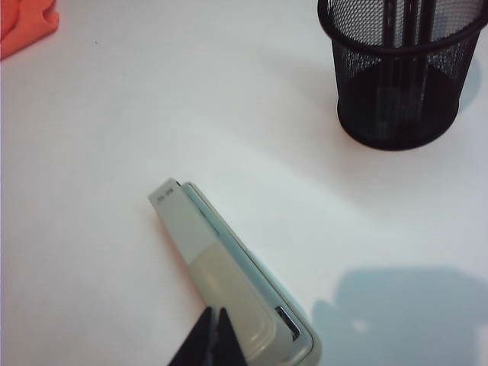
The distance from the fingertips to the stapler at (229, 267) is 96 millimetres.
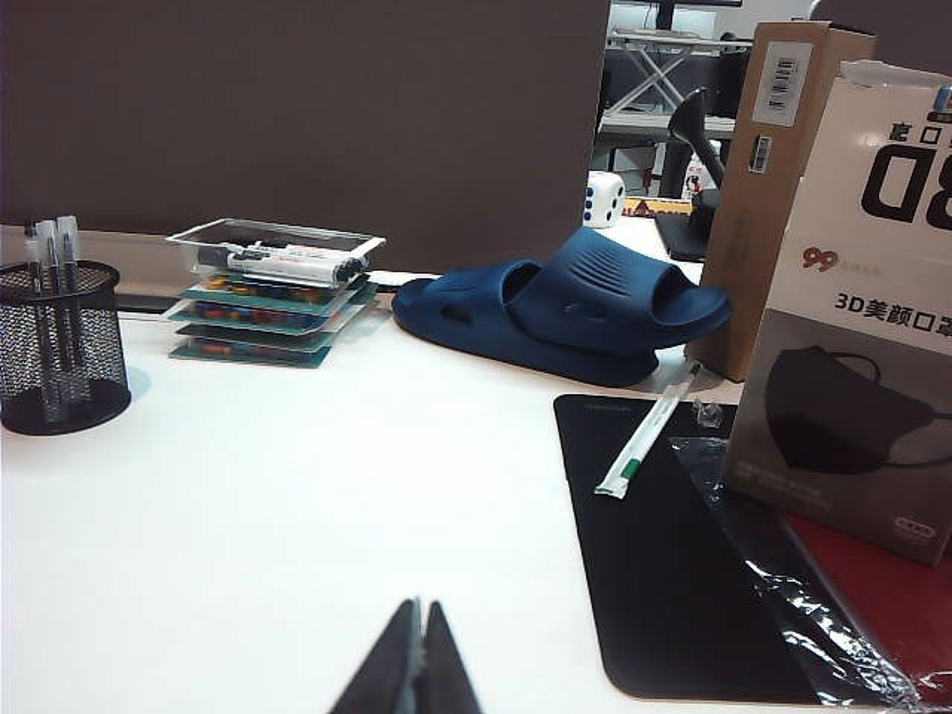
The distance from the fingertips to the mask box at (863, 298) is 340 millimetres.
